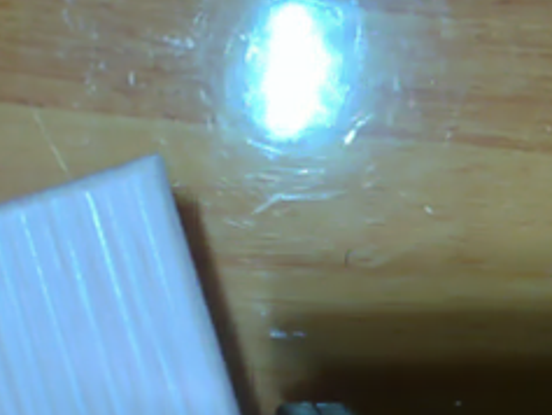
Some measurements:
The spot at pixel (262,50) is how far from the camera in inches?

10.4 inches

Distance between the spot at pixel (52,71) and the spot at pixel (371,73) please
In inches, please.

3.2 inches

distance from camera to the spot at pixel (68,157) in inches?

10.5 inches

